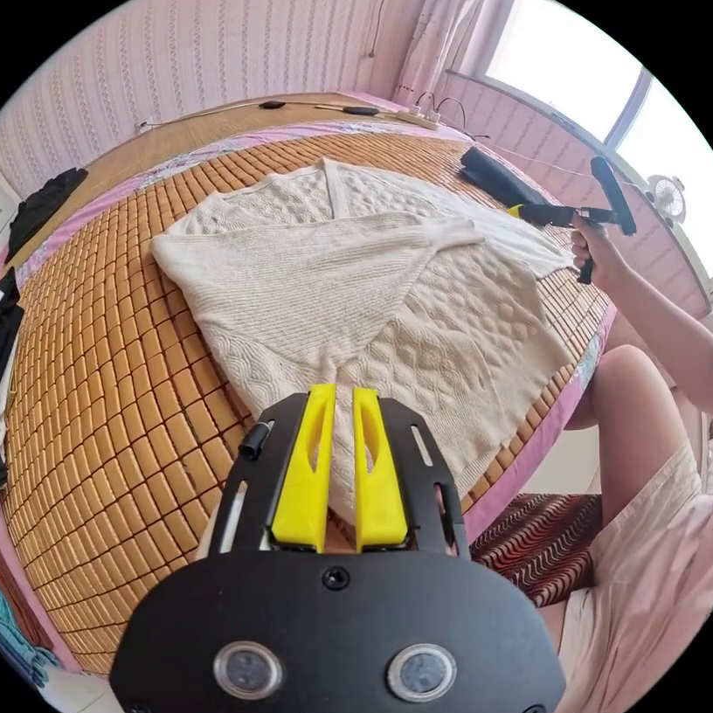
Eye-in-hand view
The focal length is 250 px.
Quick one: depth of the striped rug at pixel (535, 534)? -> About 13.1 in.
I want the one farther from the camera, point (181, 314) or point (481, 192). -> Point (481, 192).
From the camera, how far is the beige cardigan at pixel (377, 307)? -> About 10.8 in.
